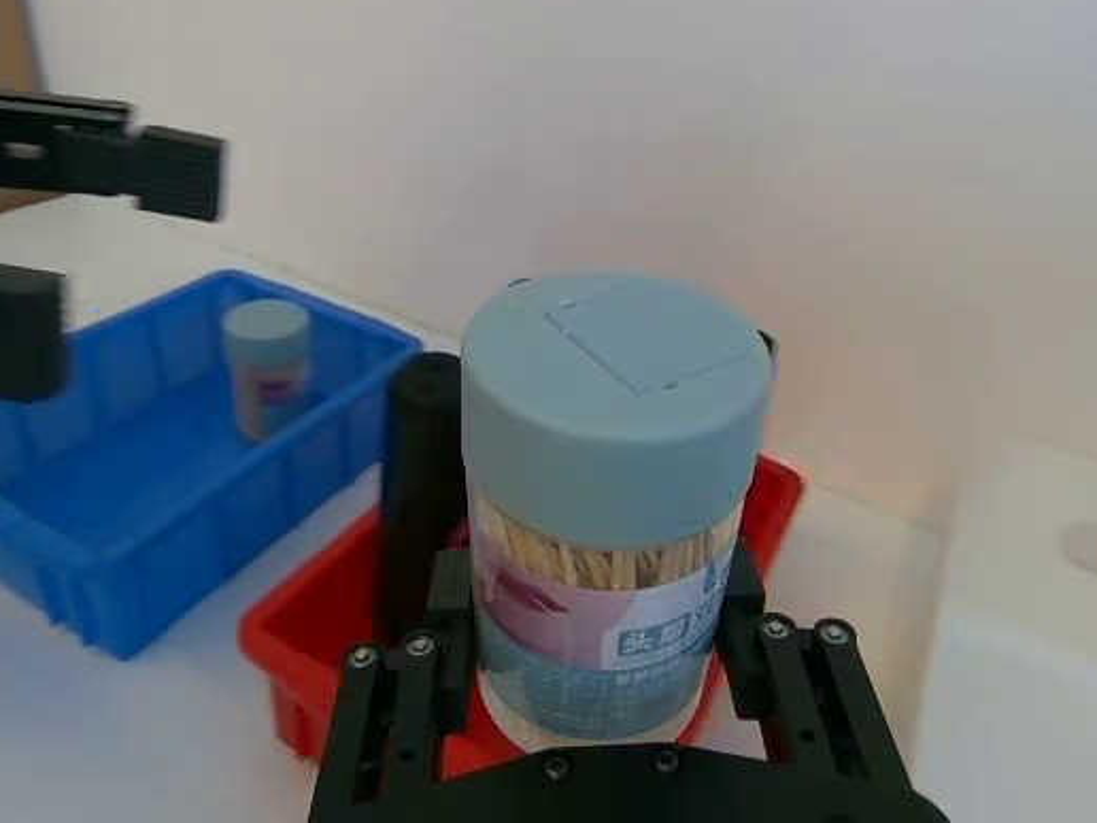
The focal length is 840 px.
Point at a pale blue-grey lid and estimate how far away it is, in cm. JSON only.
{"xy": [615, 388], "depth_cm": 11.4}
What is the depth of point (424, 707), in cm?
12.9
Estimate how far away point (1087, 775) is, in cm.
38.0
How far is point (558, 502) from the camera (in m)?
0.11
